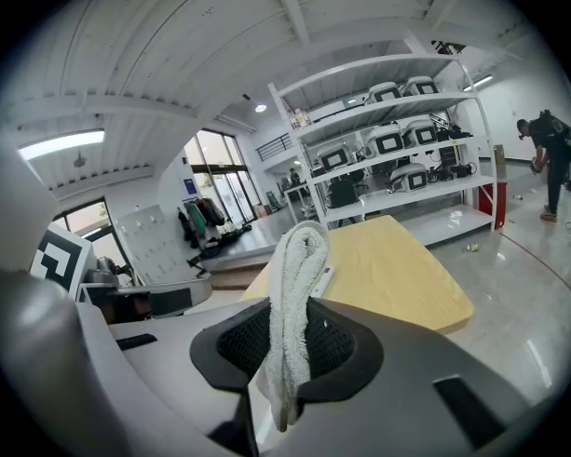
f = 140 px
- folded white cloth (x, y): [296, 271]
